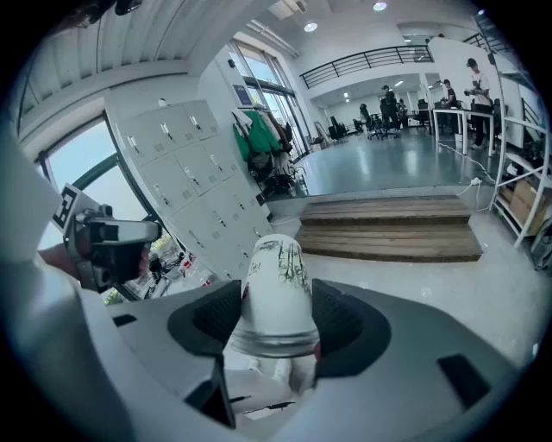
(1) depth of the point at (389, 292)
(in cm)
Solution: 68.5 cm
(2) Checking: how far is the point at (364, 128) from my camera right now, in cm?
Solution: 363.6 cm
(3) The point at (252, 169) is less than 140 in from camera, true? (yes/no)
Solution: Yes
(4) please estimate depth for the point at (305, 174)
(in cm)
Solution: 257.9 cm
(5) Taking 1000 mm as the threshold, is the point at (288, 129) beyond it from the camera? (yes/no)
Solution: Yes
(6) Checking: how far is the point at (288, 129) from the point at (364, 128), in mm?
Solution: 3568 mm
